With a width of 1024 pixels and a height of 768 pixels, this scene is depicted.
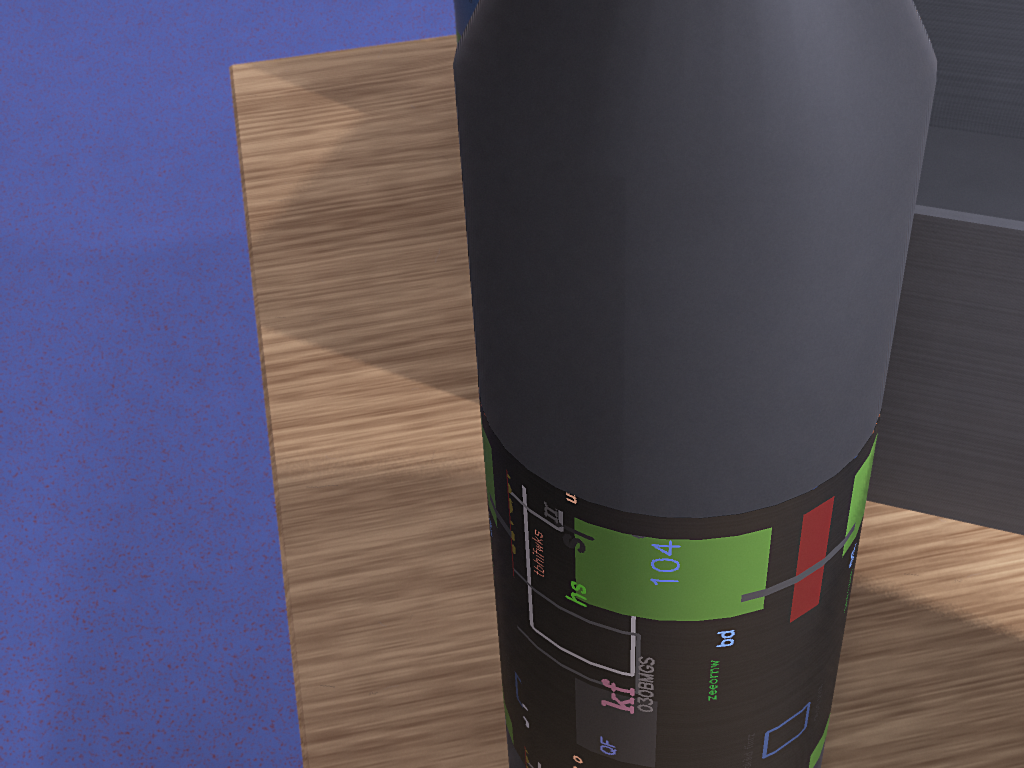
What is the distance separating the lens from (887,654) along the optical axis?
0.441 m

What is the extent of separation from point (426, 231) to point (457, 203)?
0.025 metres

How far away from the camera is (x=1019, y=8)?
0.623 metres

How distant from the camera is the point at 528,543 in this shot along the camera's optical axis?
305mm

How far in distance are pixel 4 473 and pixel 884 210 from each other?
1.502 metres

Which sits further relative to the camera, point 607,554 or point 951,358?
point 951,358

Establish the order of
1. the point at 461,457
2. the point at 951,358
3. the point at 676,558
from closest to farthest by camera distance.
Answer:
the point at 676,558
the point at 951,358
the point at 461,457

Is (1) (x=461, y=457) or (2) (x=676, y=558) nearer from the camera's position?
(2) (x=676, y=558)

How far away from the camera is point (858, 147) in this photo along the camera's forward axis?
0.757ft

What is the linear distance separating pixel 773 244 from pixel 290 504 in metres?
0.302

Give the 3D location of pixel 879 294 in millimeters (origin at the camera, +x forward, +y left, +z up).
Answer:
(260, -68, 17)

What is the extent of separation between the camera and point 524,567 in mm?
312

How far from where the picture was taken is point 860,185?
0.236 meters

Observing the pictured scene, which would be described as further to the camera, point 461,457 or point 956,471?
point 461,457

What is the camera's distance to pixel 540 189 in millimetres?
240

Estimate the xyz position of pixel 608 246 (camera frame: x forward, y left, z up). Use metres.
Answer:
(0.239, -0.016, 0.023)

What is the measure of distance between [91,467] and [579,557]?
1.395 metres

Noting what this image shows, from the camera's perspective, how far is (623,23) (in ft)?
0.735

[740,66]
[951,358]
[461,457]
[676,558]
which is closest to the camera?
[740,66]

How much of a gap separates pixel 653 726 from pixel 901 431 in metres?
0.185

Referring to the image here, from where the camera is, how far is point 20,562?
4.895 feet

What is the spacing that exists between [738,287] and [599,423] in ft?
0.137

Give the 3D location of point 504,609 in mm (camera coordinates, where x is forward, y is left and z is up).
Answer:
(337, 2, -54)
